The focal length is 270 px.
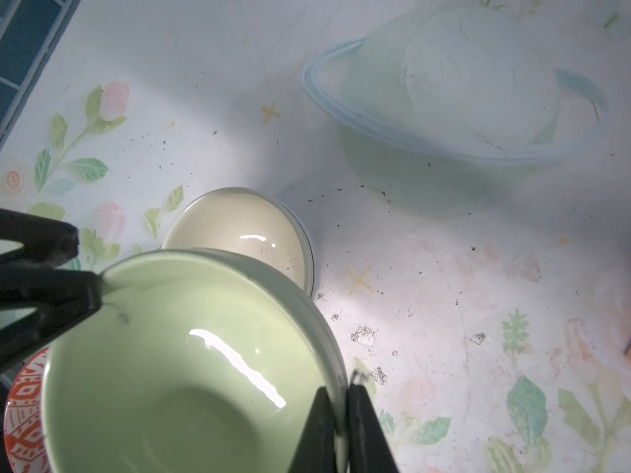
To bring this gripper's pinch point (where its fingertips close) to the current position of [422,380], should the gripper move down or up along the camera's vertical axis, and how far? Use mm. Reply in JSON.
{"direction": "down", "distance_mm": 69}

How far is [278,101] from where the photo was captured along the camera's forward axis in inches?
11.33

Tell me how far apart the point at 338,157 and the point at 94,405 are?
0.776 feet

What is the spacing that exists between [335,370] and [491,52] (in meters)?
0.30

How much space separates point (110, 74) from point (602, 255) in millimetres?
539

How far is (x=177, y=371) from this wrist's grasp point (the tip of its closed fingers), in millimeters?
78

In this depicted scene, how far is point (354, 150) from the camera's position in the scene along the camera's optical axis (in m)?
0.27

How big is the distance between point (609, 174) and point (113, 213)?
0.49 meters

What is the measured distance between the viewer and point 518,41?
0.24m

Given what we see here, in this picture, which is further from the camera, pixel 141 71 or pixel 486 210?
pixel 141 71

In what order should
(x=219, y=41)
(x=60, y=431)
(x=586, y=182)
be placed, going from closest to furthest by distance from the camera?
(x=60, y=431) → (x=586, y=182) → (x=219, y=41)

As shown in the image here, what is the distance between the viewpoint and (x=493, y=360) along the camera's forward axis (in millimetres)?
221

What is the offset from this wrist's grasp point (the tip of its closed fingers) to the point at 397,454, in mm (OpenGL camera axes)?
(68, -132, -138)

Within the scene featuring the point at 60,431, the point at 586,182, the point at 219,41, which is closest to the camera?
the point at 60,431

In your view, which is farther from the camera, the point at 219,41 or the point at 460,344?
the point at 219,41

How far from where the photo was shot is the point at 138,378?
4.82 inches

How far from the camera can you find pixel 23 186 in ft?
1.15

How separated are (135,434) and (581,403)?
316 mm

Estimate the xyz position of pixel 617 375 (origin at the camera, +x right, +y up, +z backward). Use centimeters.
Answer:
(25.0, -10.7, -20.0)

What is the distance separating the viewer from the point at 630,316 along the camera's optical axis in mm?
201

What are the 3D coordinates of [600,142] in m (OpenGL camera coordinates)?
(0.249, 0.076, -0.218)

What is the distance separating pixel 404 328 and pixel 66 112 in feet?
1.49

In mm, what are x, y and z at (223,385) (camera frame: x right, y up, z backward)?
(-43, -66, -128)

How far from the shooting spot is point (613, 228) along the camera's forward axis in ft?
0.69

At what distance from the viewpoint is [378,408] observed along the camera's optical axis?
0.783 feet

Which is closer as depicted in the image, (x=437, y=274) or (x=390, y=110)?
(x=437, y=274)

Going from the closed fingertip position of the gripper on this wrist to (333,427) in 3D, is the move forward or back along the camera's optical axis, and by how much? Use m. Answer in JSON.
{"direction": "back", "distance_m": 0.020}
